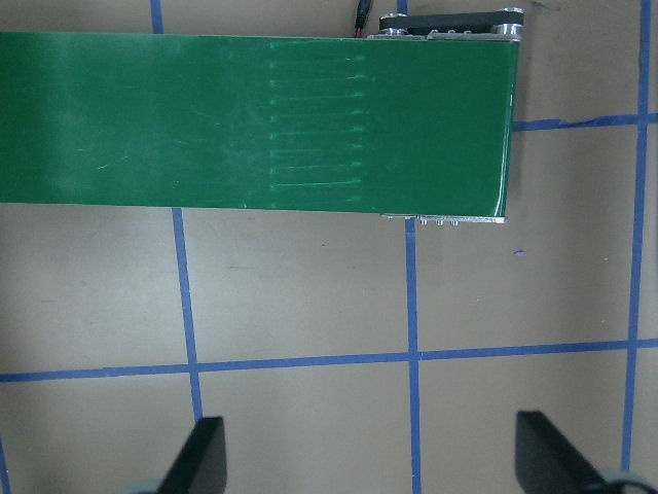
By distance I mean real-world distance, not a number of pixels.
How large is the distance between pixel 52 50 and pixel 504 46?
392mm

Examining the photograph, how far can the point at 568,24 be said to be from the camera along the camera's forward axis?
47.0 cm

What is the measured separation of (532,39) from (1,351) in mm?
662

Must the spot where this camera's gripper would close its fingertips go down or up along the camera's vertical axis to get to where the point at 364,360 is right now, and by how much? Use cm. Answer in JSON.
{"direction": "down", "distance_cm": 7.1}

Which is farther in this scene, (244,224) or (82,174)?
(244,224)

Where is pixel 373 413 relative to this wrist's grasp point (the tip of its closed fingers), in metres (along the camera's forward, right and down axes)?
(0.383, 0.033, 0.133)

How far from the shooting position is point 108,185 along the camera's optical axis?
0.432m

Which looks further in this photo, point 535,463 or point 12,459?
point 12,459

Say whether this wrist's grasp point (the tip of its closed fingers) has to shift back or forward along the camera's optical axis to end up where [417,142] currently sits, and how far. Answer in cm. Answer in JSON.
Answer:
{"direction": "forward", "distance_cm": 26.2}

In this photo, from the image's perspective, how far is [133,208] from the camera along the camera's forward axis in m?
0.504

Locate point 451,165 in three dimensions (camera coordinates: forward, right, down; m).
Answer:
(0.425, 0.104, -0.070)

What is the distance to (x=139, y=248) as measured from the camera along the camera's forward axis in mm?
511

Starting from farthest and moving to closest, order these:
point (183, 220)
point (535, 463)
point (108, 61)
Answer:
point (183, 220)
point (108, 61)
point (535, 463)

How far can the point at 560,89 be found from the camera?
0.481 m

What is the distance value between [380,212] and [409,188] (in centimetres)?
3.3

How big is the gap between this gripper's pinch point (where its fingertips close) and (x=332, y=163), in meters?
0.297

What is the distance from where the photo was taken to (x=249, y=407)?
543 mm

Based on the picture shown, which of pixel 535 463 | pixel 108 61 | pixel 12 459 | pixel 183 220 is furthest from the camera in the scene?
pixel 12 459

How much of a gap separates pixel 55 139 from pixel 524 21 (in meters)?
0.461

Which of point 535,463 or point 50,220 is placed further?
point 50,220

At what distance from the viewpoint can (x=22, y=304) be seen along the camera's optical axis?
52.3cm

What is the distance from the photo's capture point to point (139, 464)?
55.7 cm

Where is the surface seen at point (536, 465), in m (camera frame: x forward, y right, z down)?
(0.131, 0.055, 0.061)

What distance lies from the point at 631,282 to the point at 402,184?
292mm

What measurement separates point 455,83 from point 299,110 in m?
0.138

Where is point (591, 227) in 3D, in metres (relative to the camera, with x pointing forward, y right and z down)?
(0.505, 0.273, -0.017)

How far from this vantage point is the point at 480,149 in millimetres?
422
